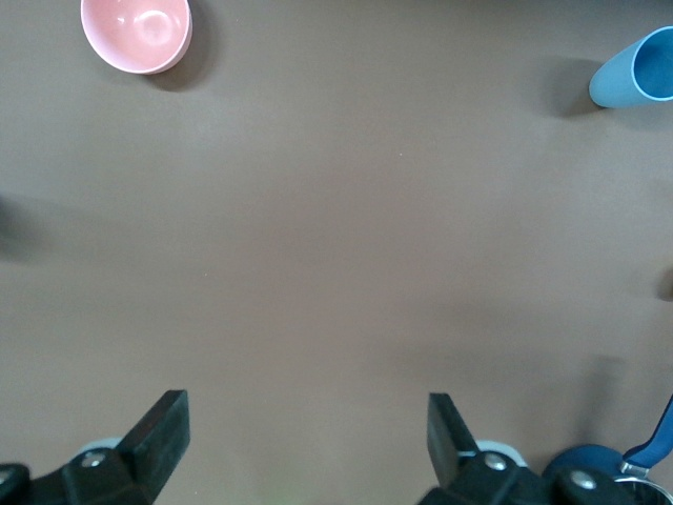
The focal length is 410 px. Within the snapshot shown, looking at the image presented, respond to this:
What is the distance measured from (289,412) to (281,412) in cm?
1.4

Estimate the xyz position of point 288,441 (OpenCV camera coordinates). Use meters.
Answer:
(-0.082, 0.306, 0.661)

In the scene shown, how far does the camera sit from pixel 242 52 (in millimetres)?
555

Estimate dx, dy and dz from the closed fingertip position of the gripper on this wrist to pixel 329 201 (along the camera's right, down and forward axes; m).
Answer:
(-0.003, -0.136, 0.425)

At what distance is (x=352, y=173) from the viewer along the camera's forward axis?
0.581 meters

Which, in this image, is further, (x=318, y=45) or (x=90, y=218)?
(x=90, y=218)

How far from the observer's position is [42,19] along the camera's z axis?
1.814 feet

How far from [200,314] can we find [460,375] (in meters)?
0.414

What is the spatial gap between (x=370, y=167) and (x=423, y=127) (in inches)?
3.59

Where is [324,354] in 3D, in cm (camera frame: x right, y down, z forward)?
(-2.3, 15.5, 63.2)

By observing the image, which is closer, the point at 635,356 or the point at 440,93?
the point at 440,93

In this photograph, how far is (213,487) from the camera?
0.681 meters

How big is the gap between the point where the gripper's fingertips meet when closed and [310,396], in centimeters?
51.1

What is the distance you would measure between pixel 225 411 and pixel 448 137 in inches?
21.40

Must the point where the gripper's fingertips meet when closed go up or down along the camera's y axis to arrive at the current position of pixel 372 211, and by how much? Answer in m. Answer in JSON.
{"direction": "up", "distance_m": 0.121}

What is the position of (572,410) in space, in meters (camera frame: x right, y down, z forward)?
(0.370, 0.249, 0.640)

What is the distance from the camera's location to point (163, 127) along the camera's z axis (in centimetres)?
57.5

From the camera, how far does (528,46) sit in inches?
21.47

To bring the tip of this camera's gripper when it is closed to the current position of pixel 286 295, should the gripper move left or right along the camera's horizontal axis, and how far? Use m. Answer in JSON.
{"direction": "left", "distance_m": 0.069}

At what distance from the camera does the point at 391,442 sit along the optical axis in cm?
65.7

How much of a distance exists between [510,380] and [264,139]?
20.53 inches

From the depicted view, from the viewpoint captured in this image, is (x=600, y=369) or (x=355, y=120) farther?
(x=600, y=369)

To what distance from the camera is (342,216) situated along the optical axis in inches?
23.32

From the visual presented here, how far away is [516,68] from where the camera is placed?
21.68 inches

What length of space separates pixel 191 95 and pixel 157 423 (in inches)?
21.32
